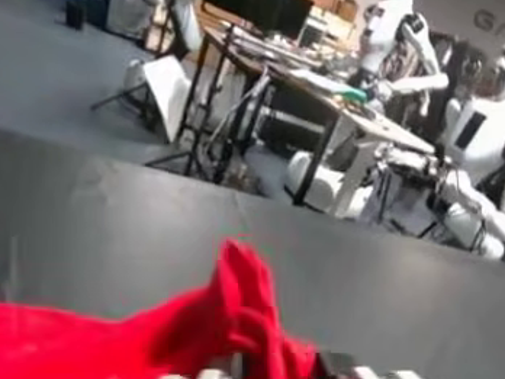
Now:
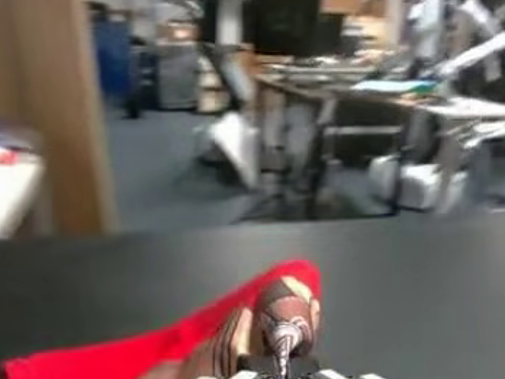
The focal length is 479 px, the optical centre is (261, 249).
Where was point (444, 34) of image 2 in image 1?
[392, 54]
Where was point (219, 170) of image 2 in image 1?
[142, 111]
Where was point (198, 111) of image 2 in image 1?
[142, 45]
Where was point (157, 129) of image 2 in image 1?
[94, 49]
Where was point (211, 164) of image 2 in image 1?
[135, 102]
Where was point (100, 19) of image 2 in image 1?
out of view
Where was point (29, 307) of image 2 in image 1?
out of view
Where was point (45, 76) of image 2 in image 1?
out of view
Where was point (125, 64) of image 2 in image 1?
out of view
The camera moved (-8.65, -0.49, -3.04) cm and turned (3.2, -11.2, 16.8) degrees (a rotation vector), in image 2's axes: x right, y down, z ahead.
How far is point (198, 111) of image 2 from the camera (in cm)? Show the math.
In image 1: (142, 45)
Lens distortion: small
Corrected for the turn = (142, 45) rotated by (-3.2, 11.2, -16.8) degrees = (192, 110)
Disparity in x = 192 − 198 = -6 px, too small to triangulate
Depth ≈ 586.2 cm
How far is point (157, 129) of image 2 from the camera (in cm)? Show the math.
In image 1: (94, 49)
Lens distortion: small
Corrected for the turn = (94, 49) rotated by (-3.2, 11.2, -16.8) degrees = (152, 129)
Disparity in x = 152 − 157 = -5 px, too small to triangulate
Depth ≈ 496.1 cm
